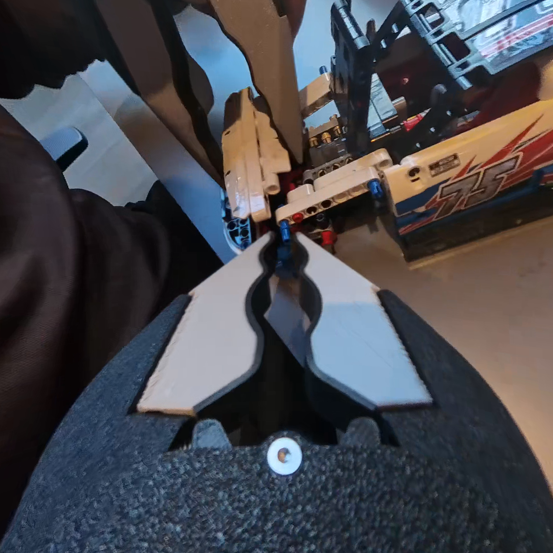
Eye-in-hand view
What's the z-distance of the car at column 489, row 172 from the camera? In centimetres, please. 12.6 centimetres
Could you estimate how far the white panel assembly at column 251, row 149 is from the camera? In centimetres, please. 16.1 centimetres
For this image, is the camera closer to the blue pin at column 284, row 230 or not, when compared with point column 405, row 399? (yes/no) no
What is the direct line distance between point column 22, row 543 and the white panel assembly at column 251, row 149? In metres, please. 0.159 metres
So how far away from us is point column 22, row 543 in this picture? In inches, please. 1.9 inches
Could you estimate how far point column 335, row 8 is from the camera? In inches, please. 4.7 inches
